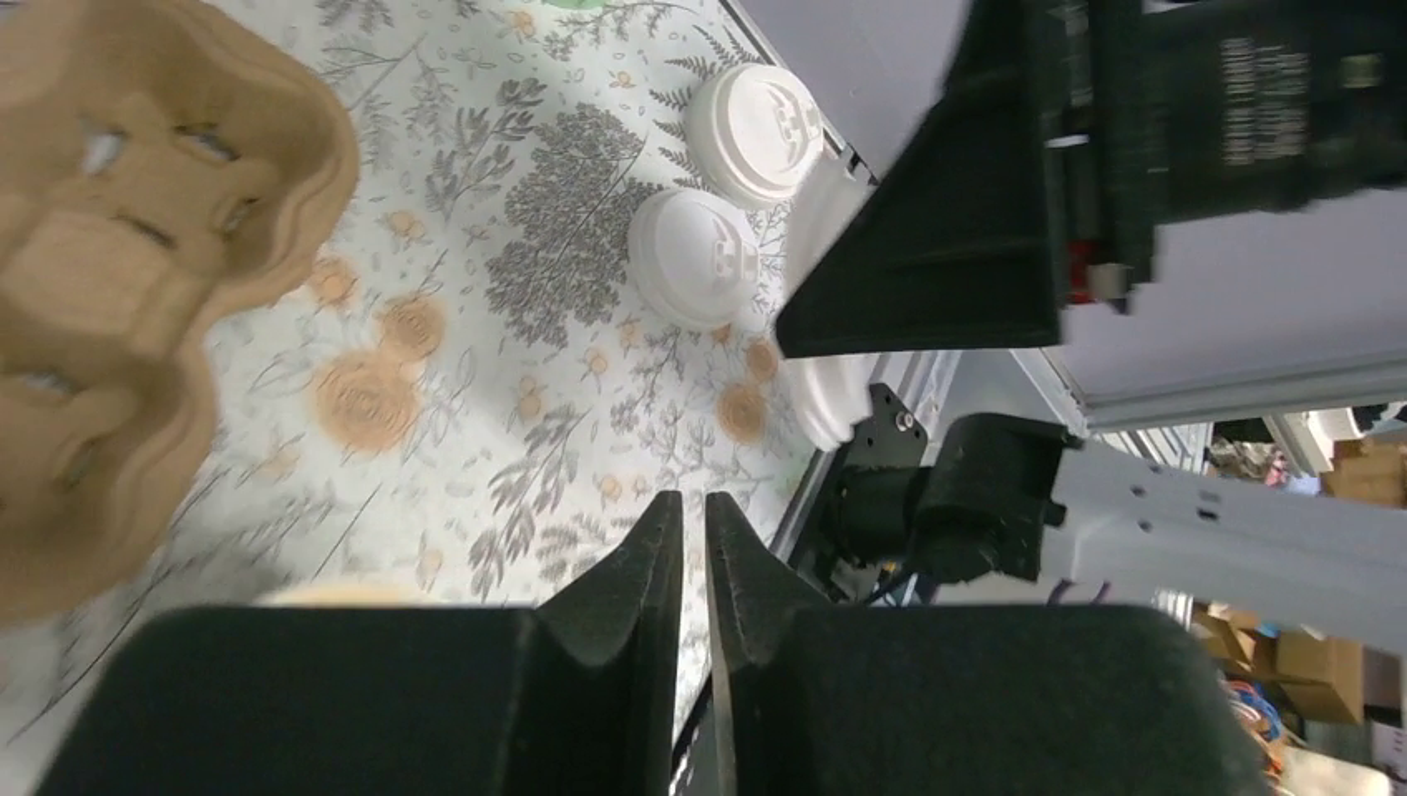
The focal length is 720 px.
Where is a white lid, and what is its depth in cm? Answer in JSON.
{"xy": [691, 241], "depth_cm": 42.7}
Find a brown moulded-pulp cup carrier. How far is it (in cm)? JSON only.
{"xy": [178, 141], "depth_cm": 27.9}
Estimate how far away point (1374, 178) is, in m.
0.172
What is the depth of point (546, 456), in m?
0.367
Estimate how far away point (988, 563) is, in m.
0.374
